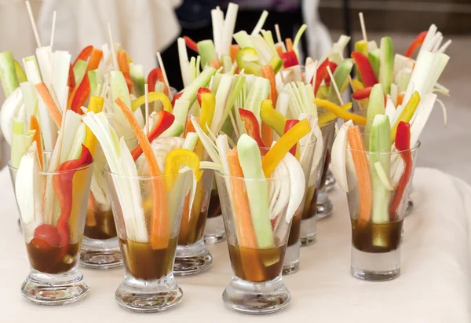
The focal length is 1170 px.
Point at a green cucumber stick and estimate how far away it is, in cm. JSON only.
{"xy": [385, 160], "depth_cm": 86.5}
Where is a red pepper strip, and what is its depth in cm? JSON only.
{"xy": [407, 161], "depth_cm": 87.2}
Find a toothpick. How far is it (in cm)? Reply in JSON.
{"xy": [147, 107], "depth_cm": 82.5}
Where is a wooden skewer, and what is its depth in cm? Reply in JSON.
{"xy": [335, 86], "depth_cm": 92.4}
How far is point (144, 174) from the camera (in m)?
0.83
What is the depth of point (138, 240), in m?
0.83
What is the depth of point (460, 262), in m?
0.92
